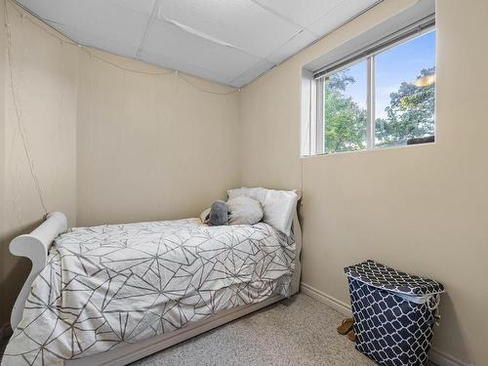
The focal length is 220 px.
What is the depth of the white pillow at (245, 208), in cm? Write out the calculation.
Edges: (228, 209), (263, 210)
Real span: about 33.2 cm
Span in the image = sqrt((263 - 228)^2 + (210 - 209)^2) = 35 px
Depth = focal length * real span / span in the image = 220 * 33.2 / 35 = 208.7 cm
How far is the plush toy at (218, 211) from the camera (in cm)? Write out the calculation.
Edges: (218, 200), (218, 225)
Real span: about 24.1 cm
Span in the image = 225 - 200 = 25 px
Depth = focal length * real span / span in the image = 220 * 24.1 / 25 = 212.1 cm
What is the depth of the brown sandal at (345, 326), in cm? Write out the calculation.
Edges: (346, 318), (346, 335)
Real span: about 12.3 cm
Span in the image = 335 - 318 = 17 px
Depth = focal length * real span / span in the image = 220 * 12.3 / 17 = 159.2 cm
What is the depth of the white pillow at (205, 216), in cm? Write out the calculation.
Edges: (208, 208), (205, 223)
Real span: about 16.6 cm
Span in the image = sqrt((208 - 205)^2 + (223 - 208)^2) = 15 px
Depth = focal length * real span / span in the image = 220 * 16.6 / 15 = 243.5 cm
